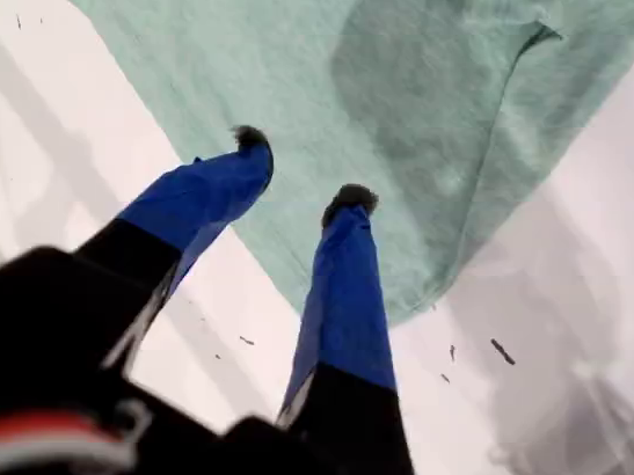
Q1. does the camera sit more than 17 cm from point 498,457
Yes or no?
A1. yes

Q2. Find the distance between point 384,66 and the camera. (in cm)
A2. ~25.2 cm

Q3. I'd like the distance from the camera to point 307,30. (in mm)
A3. ~261 mm

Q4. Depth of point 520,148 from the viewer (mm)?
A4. ~238 mm

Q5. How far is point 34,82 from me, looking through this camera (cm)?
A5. ~35.9 cm

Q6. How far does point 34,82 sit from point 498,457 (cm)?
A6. ~35.3 cm

